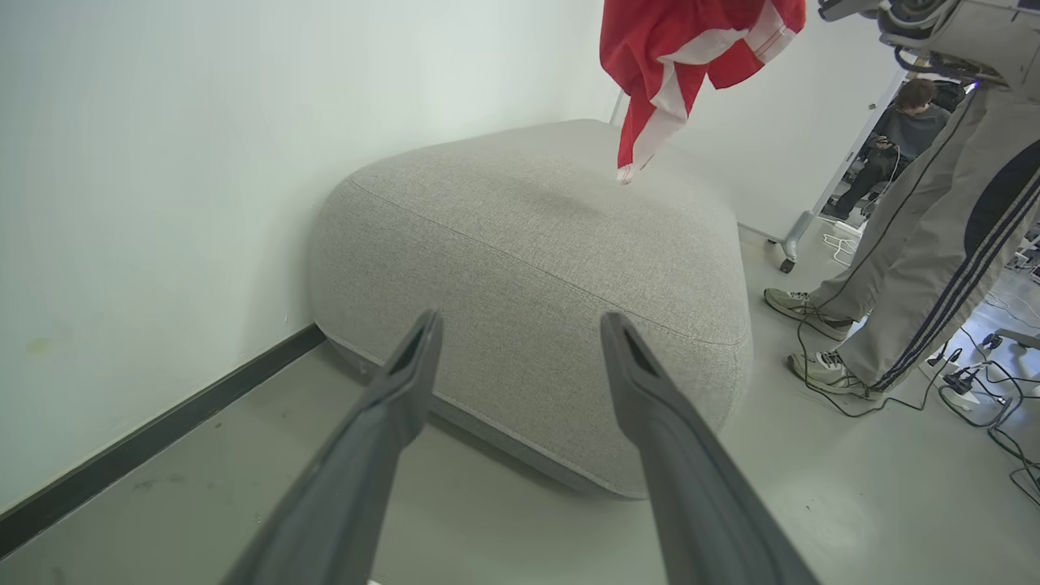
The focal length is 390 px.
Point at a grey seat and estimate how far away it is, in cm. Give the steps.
Location: (536, 243)
Opposite edges: (354, 173), (746, 388)
Span in pixels = √((746 − 354)² + (388 − 173)²) = 447 px
Physical span ≈ 52.0 cm
Depth = focal length × physical span ÷ span in pixels = 390 × 52.0 ÷ 447 = 45.4 cm
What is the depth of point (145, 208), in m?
0.345
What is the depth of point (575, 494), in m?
0.583
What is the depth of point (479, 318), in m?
0.440
